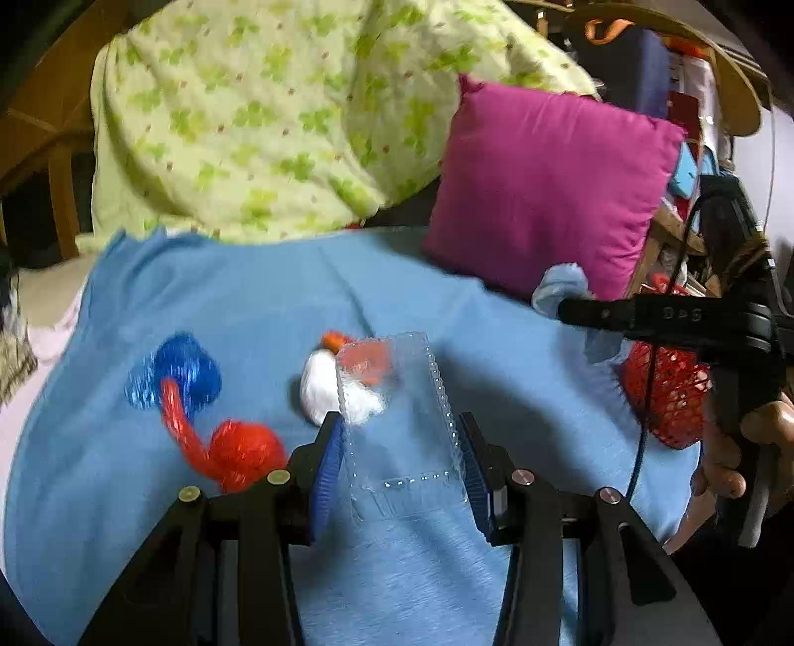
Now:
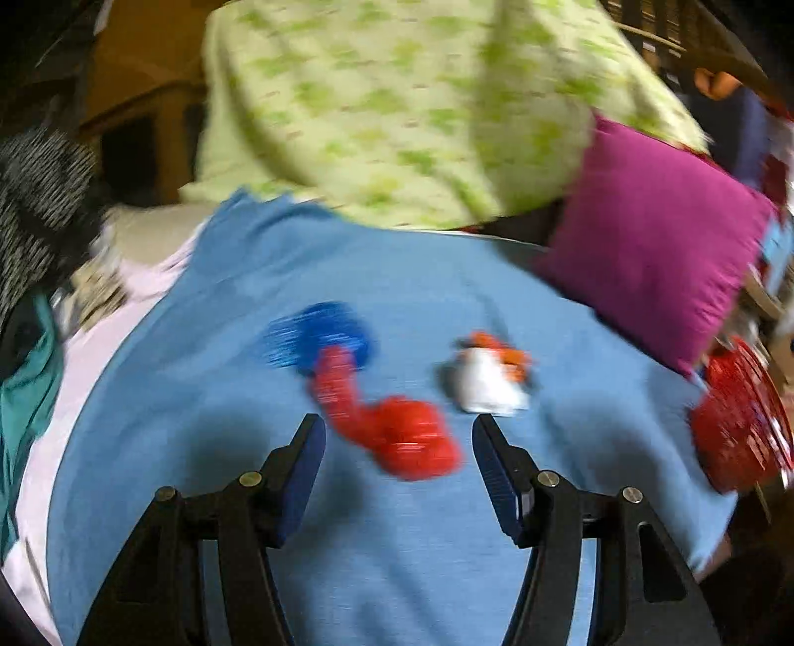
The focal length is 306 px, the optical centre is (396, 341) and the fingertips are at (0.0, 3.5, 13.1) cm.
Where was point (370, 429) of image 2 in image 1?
[212, 460]
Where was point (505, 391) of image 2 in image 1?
[357, 394]
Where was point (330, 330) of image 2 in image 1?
[173, 363]
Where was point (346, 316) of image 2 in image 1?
[185, 346]
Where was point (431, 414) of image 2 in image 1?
[266, 436]
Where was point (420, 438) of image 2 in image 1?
[255, 463]
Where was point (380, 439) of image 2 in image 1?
[221, 470]
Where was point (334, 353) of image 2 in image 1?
[172, 387]
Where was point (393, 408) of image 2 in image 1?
[229, 435]
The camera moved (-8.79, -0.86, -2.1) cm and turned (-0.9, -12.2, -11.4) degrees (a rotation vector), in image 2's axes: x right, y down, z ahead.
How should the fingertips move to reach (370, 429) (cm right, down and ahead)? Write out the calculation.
Same point in image 1: (212, 460)
Lens distortion: too large to triangulate
Depth ≈ 22.8 cm
Right of the camera ≈ -2.0 cm
Down from the camera ≈ 6.7 cm
From the fingertips = (right, down, depth) − fingertips = (-2.0, 6.7, 22.8) − (0.0, 3.5, 13.1) = (-2.0, 3.2, 9.7) cm
Would closing now pinch that exact spot? no
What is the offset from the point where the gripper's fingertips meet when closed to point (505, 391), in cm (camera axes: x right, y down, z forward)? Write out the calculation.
Same point in image 1: (357, 394)
Lens distortion: too large to triangulate
Depth ≈ 26.4 cm
Right of the camera ≈ 10.0 cm
Down from the camera ≈ 4.6 cm
From the fingertips = (right, down, depth) − fingertips = (10.0, 4.6, 26.4) − (0.0, 3.5, 13.1) = (10.0, 1.1, 13.3) cm
Would closing now pinch that exact spot? no
